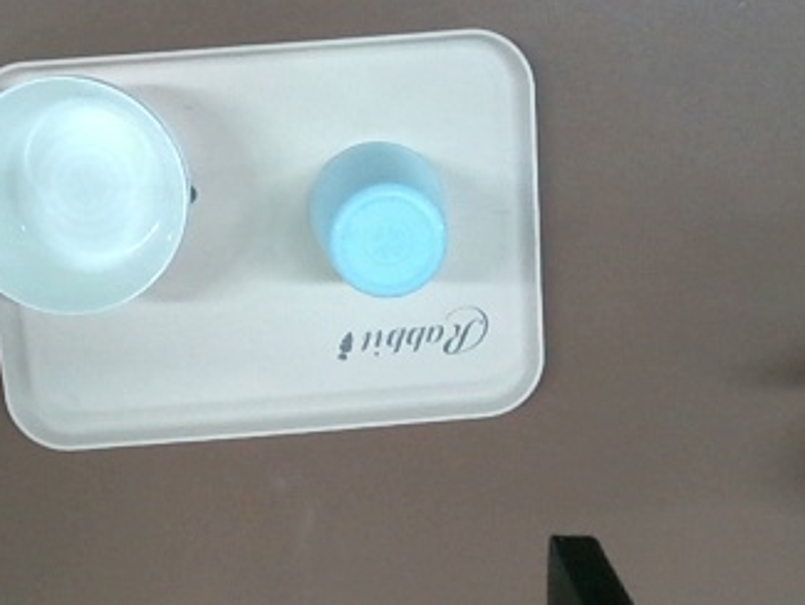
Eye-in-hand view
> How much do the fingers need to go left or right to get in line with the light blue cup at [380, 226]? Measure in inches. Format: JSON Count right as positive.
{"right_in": 1.3}
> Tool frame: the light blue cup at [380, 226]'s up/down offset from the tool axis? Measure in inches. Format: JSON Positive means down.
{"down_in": -0.9}
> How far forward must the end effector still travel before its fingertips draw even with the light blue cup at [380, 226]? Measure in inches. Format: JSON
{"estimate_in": 11.4}
